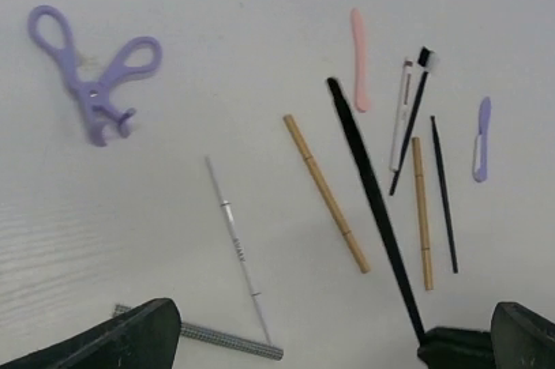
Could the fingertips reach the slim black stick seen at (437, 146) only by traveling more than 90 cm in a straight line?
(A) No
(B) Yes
(A) No

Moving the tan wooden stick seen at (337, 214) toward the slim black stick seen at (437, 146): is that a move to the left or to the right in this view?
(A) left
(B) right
(B) right

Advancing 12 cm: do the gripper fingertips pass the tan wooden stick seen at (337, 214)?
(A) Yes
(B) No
(B) No

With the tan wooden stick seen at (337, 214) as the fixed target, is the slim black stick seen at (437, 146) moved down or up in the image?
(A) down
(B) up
(A) down

